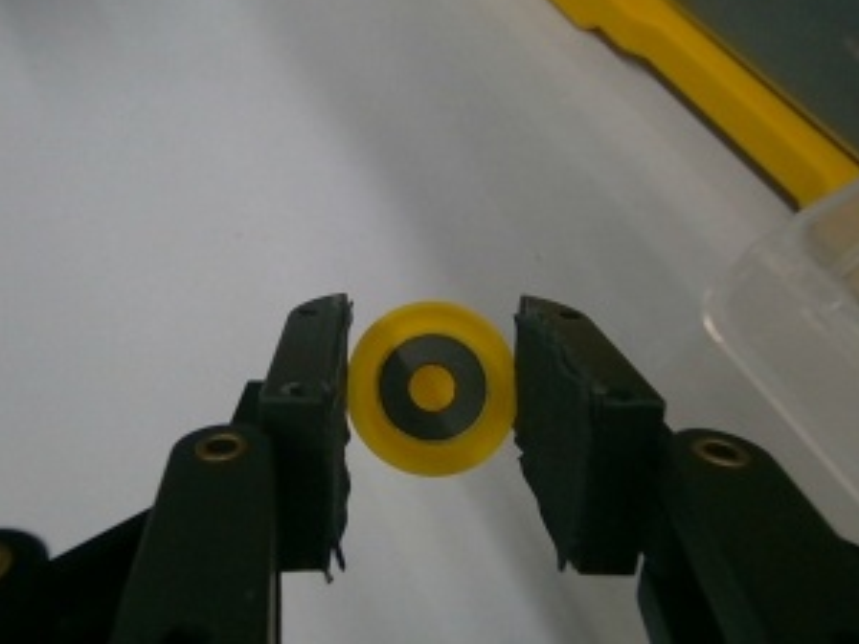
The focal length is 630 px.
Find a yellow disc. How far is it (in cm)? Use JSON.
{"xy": [423, 323], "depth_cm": 9.0}
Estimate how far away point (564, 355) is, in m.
0.078
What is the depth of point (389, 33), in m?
0.262
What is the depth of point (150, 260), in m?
0.222
